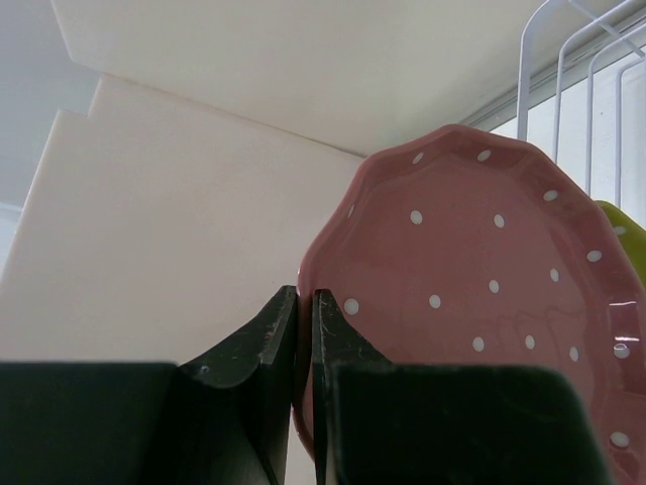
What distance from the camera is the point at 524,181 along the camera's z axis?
20.2cm

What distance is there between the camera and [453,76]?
497 millimetres

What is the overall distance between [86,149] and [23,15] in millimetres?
188

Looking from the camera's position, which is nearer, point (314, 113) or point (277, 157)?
point (314, 113)

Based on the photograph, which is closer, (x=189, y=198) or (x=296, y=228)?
(x=189, y=198)

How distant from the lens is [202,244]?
62.0 cm

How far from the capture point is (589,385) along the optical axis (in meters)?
0.195

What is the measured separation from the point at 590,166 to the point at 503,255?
0.798 ft

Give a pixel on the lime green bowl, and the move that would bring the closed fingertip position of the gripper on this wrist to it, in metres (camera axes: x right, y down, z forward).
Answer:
(624,227), offset (0.174, -0.028, 0.066)

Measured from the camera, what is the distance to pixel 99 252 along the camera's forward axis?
1.844 feet

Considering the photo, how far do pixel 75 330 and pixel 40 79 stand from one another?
39.9 cm

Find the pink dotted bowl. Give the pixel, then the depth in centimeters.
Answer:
[474,293], 18.1 centimeters

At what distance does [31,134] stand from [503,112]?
0.710 meters

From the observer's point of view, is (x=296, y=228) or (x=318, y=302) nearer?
(x=318, y=302)

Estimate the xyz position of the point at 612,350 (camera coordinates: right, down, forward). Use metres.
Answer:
(0.151, 0.052, 0.201)

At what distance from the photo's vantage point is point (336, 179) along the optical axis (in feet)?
2.394

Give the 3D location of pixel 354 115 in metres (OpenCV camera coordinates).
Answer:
(0.056, -0.209, 0.620)

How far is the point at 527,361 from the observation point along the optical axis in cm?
18.3

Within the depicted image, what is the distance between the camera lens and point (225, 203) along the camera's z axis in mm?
644
